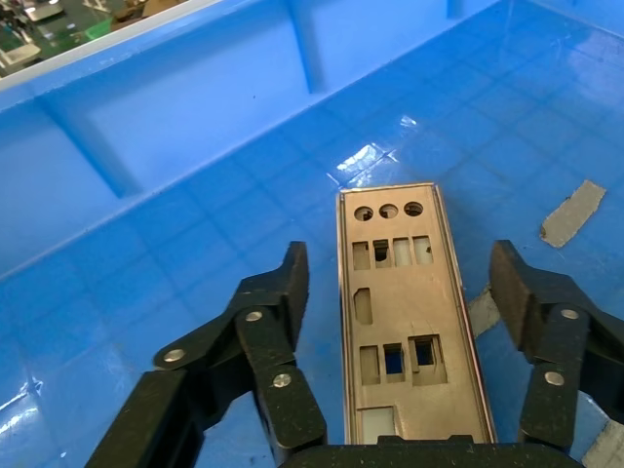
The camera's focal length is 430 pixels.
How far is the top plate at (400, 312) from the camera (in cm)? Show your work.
Actual size ≈ 4.9 cm
Edges: (341, 317), (466, 312)
Size in the image = sqrt((466 - 341)^2 + (317 - 312)^2) = 125 px
Distance = focal length * actual size / size in the image = 430 * 4.9 / 125 = 16.9 cm
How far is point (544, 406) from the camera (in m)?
0.083
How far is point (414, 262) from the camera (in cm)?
18.2
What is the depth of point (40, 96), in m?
0.174
